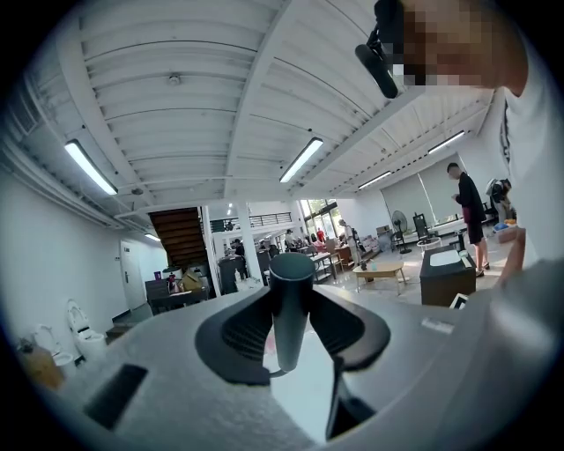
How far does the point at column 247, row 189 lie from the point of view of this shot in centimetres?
~331 centimeters
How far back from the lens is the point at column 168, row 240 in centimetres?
~314 centimeters
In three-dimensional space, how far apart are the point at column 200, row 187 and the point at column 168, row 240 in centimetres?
~210 centimeters
